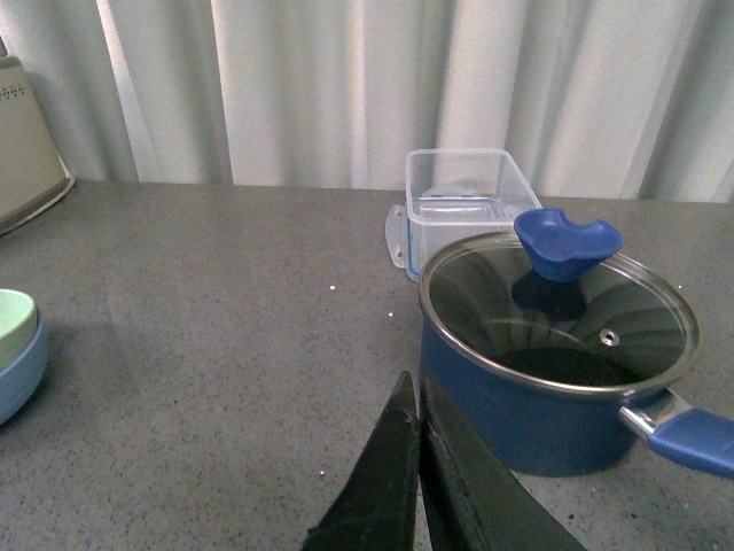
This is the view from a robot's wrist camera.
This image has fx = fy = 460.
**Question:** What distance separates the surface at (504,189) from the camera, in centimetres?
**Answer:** That's 59 centimetres.

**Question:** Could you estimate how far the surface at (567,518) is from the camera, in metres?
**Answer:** Looks like 0.27 metres.

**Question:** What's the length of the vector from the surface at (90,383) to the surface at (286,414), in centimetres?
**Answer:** That's roughly 16 centimetres.

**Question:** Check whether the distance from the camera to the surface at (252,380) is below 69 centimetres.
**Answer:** Yes

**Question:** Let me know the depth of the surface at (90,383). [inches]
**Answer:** The surface at (90,383) sits about 14 inches away.

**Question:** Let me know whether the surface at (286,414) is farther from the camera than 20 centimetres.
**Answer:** Yes

